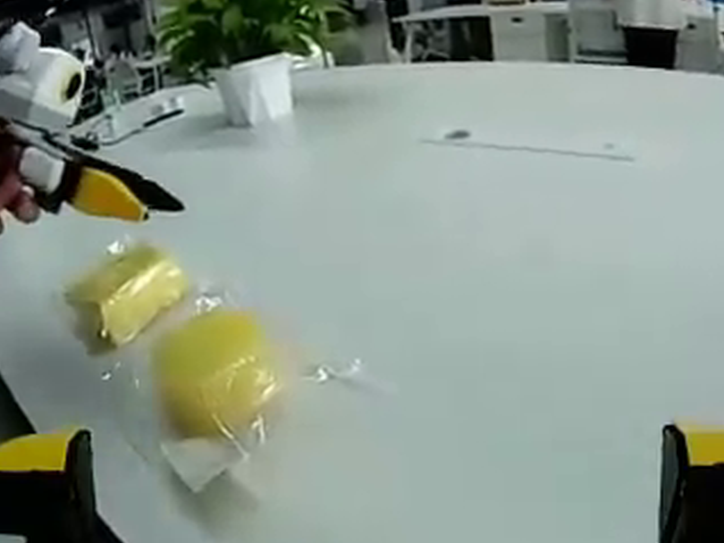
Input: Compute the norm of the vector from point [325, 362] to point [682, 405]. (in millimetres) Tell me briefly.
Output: The straight-line distance between point [325, 362] and point [682, 405] is 220 mm.
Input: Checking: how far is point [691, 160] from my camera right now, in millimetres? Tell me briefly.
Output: The z-distance from the camera to point [691, 160] is 453 mm.
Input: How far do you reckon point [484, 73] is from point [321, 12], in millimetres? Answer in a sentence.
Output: A string stretched from point [484, 73] to point [321, 12] would measure 389 mm.
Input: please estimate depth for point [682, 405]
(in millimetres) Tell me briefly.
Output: The photo places point [682, 405] at a depth of 214 mm.
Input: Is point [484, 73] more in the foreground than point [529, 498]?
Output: No.
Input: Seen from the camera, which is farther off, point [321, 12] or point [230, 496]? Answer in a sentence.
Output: As for point [321, 12] and point [230, 496], the farther away is point [321, 12].
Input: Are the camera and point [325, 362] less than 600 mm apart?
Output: Yes.
